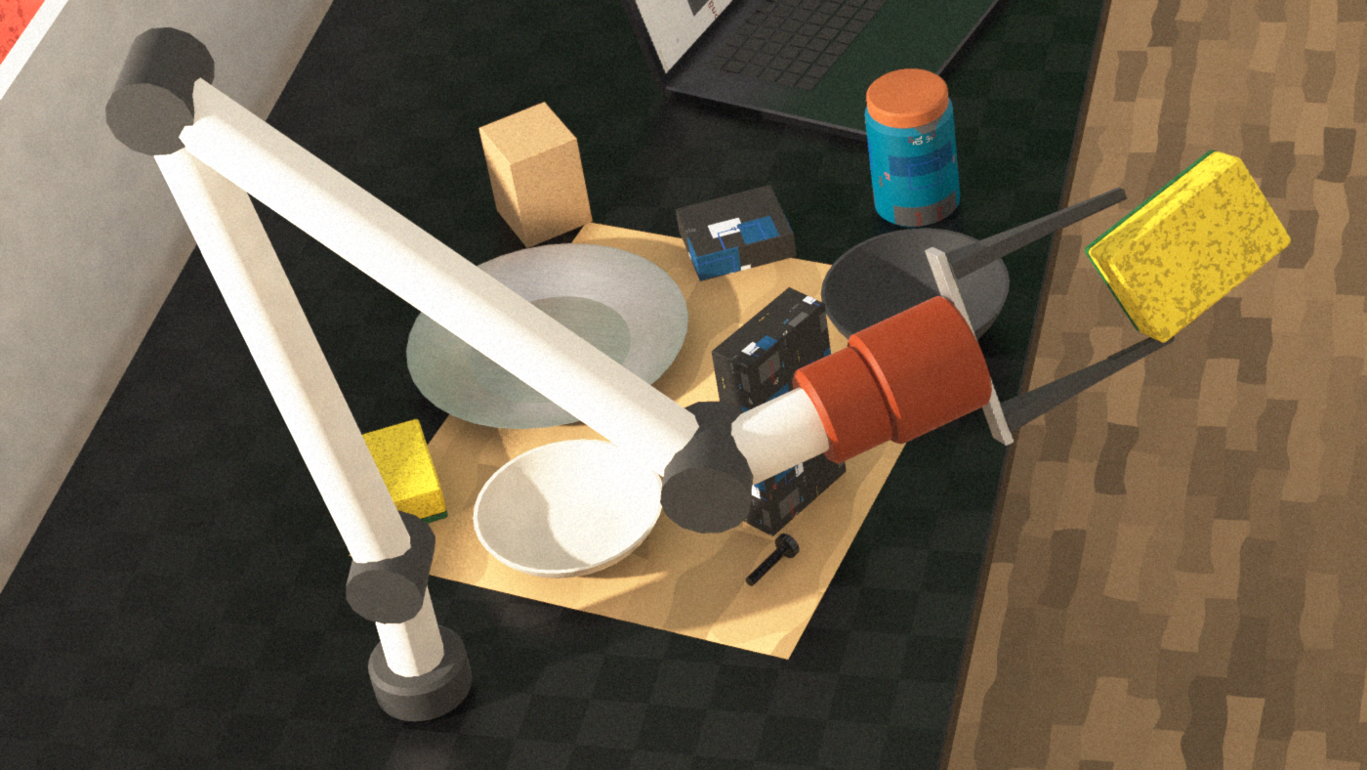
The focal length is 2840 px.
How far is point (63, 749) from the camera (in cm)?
207.6
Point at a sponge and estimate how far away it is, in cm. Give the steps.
Position in the image: (1187, 245)
Edges: (1117, 300), (1259, 189)
Apparent size = √((1259 - 1117)² + (300 - 189)²) = 180 px
Actual size ≈ 11.0 cm
Distance = focal length × actual size / apparent size = 2840 × 11.0 / 180 = 173.6 cm
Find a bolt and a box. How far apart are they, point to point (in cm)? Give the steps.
Bolt: pixel (781, 550), depth ≈ 211.6 cm
Box: pixel (536, 174), depth ≈ 241.4 cm
Offset across the image ≈ 36.2 cm
Depth offset = 241.4 - 211.6 = 29.8 cm
Distance = √(offset across the image² + depth offset²) = √(36.2² + 29.8²) = 46.9 cm
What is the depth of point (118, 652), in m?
2.146
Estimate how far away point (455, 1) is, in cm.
276.7
